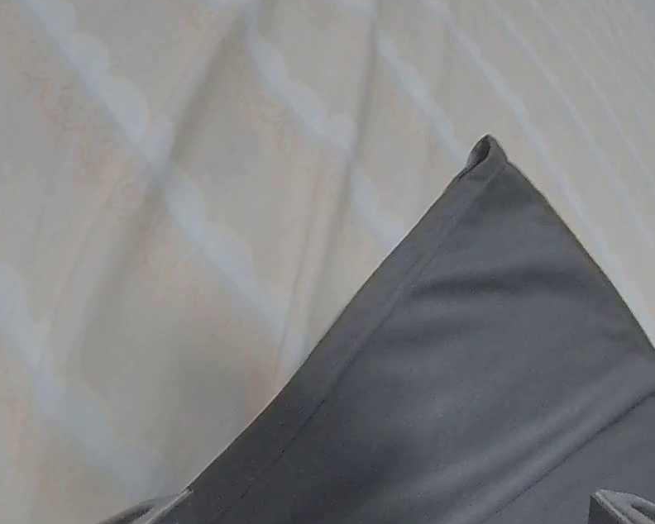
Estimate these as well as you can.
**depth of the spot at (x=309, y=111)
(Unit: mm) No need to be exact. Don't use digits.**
One hundred ninety-four millimetres

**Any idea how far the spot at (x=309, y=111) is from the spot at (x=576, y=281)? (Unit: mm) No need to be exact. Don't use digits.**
One hundred ninety-one millimetres

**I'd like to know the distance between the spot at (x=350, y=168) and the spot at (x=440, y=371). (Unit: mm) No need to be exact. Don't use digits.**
One hundred one millimetres

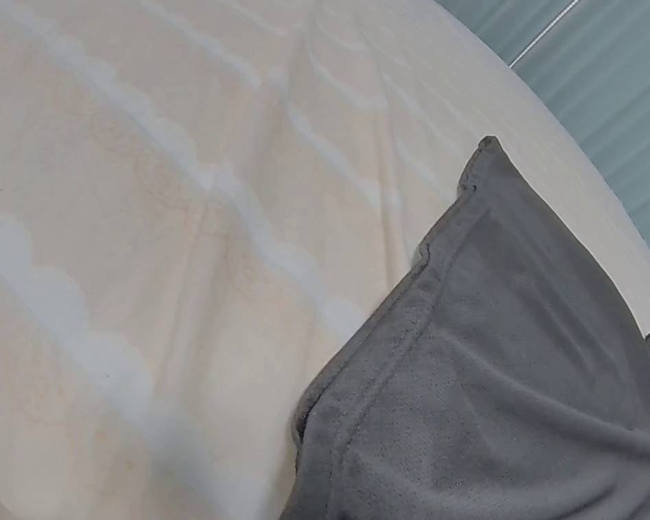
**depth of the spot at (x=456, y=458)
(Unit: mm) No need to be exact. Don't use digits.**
One hundred seventeen millimetres

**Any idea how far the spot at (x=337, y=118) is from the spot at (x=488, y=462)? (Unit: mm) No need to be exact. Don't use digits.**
One hundred ninety-five millimetres

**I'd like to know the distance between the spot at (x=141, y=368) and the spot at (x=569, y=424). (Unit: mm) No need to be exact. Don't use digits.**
Two hundred twenty-one millimetres

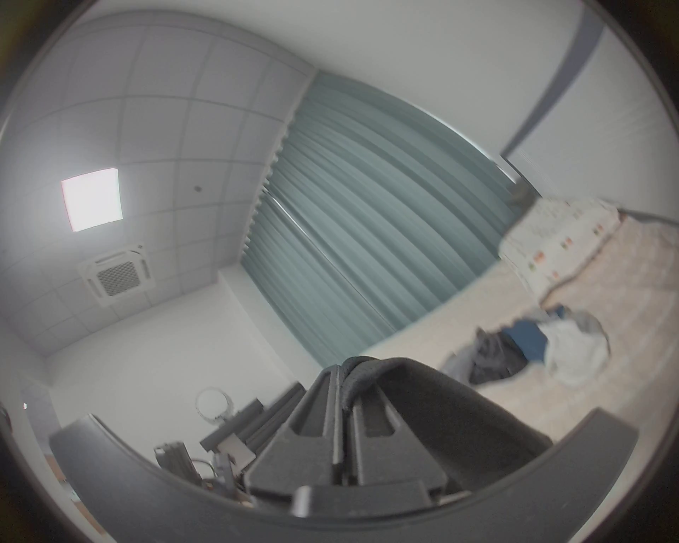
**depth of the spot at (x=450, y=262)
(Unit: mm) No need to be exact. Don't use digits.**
One thousand three hundred eighty-five millimetres

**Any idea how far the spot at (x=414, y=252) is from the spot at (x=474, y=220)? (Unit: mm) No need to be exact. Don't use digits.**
Five hundred sixty-two millimetres

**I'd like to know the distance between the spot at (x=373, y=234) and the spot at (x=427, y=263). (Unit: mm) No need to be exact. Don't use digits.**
Five hundred fifty-five millimetres

